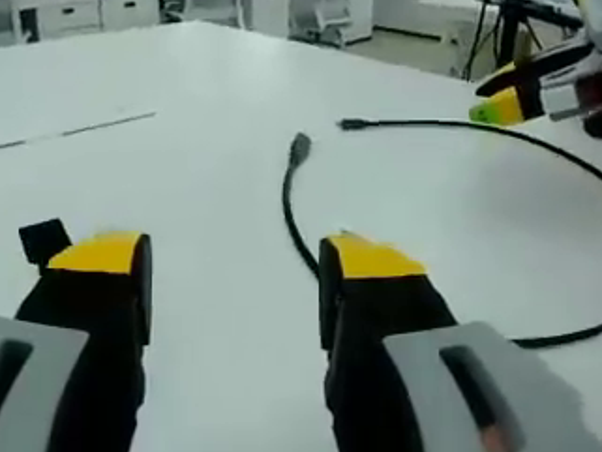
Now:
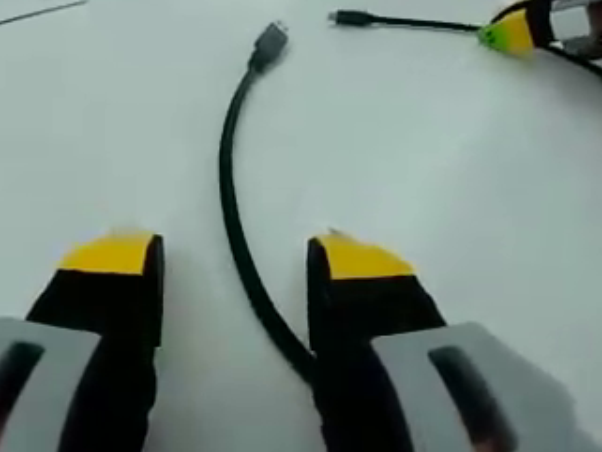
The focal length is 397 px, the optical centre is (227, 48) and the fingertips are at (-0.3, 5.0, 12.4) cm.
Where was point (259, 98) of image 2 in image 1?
[299, 182]
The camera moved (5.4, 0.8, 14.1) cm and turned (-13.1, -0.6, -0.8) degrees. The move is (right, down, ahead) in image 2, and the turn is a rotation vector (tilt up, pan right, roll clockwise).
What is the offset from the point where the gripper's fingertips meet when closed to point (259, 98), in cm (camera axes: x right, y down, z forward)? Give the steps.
Same point in image 1: (299, 182)
Lens distortion: too large to triangulate
Estimated depth ≈ 20.5 cm
Right of the camera = (x − centre x) × depth ÷ focal length = (259 − 227) × 20.5 ÷ 397 = 1.7 cm
Down from the camera = (y − centre y) × depth ÷ focal length = (98 − 48) × 20.5 ÷ 397 = 2.6 cm
From the fingertips = (right, down, depth) − fingertips = (1.7, 2.6, 20.5) − (-0.3, 5.0, 12.4) = (2.0, -2.4, 8.1) cm
Between the fingers? no
